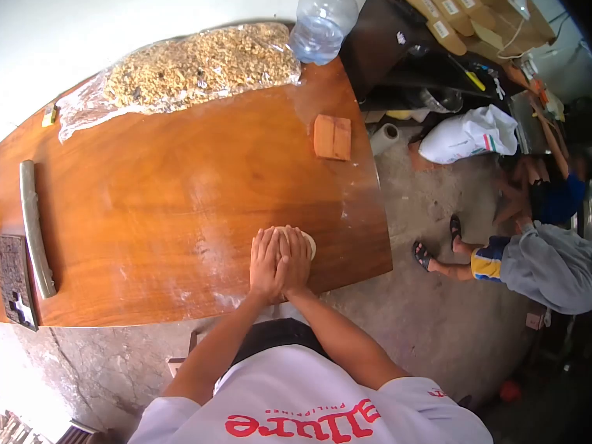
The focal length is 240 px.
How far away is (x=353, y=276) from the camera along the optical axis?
70.2 cm

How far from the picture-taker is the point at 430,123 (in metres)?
1.454

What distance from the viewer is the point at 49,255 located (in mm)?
503

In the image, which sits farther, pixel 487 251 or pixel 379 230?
pixel 487 251

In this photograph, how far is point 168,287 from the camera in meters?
0.601

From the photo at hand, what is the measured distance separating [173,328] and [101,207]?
111.0cm

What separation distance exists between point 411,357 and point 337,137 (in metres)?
1.898

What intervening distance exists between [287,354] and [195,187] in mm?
490

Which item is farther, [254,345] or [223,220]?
[223,220]

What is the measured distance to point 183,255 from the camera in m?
0.610

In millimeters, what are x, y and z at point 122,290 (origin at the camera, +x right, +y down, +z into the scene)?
(-520, 211, 568)

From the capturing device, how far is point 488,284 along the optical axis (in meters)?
1.766

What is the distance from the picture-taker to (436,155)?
58.25 inches

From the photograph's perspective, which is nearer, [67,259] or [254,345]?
[254,345]

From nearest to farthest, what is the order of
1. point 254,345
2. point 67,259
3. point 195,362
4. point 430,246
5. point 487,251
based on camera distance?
point 195,362
point 254,345
point 67,259
point 487,251
point 430,246

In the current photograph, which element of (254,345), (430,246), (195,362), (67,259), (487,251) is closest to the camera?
(195,362)

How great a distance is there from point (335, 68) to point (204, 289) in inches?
31.72

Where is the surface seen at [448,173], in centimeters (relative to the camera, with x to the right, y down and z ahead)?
(127.1, -38.8, 165.5)

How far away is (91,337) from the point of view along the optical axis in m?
1.222

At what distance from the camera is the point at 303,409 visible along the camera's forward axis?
240 mm

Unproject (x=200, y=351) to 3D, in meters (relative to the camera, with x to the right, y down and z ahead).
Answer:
(-0.171, 0.244, 0.377)

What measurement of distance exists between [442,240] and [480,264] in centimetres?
61.9

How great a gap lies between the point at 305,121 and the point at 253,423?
2.309 feet
